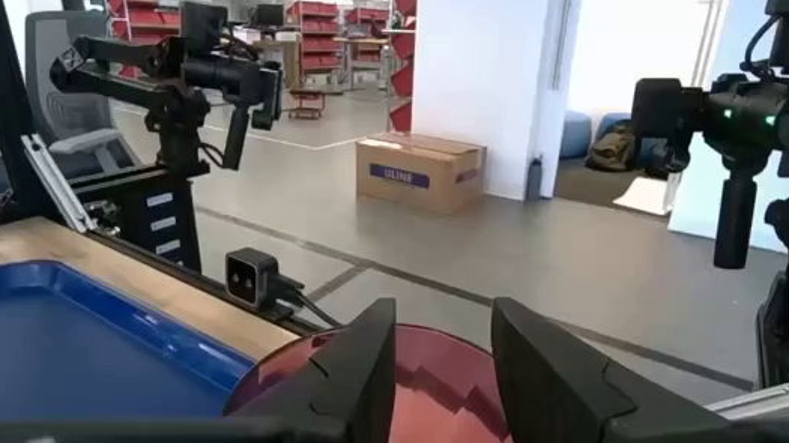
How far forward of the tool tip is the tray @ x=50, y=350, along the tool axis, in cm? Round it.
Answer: approximately 26cm
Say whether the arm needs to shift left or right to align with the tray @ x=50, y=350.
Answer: left
